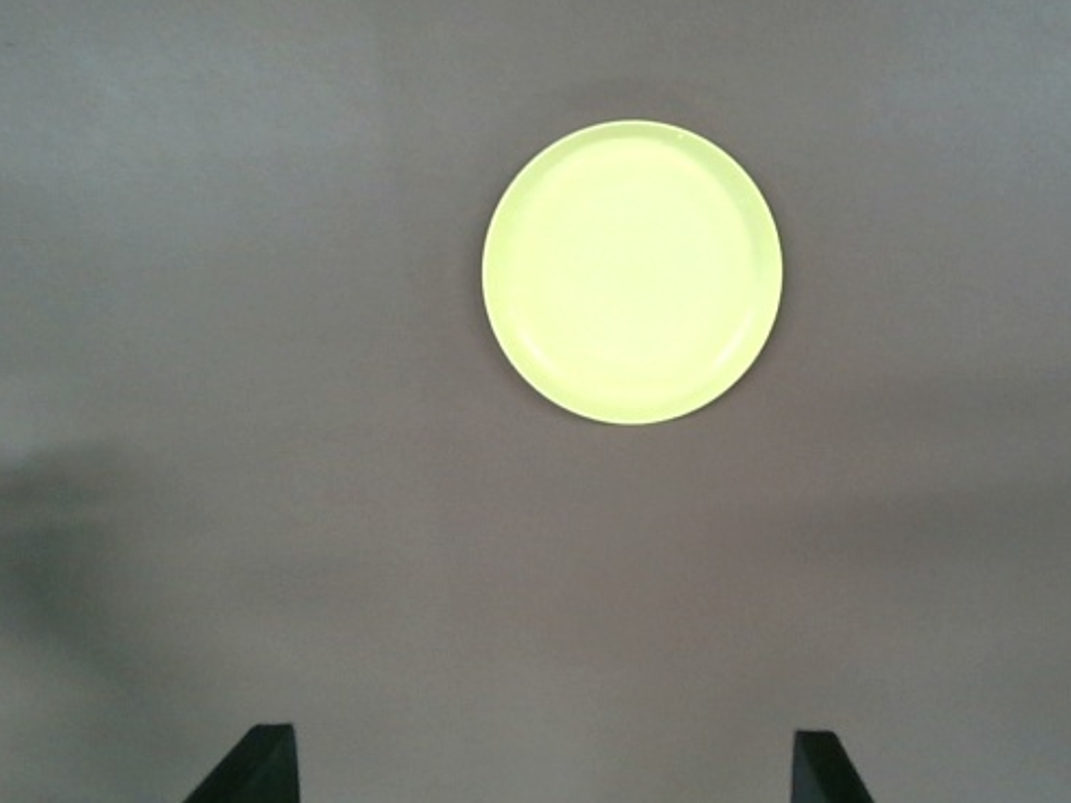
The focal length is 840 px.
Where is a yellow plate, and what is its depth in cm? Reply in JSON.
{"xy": [631, 252], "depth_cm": 52.2}
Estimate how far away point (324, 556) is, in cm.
58.3
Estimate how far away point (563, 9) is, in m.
0.49
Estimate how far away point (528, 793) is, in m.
0.63
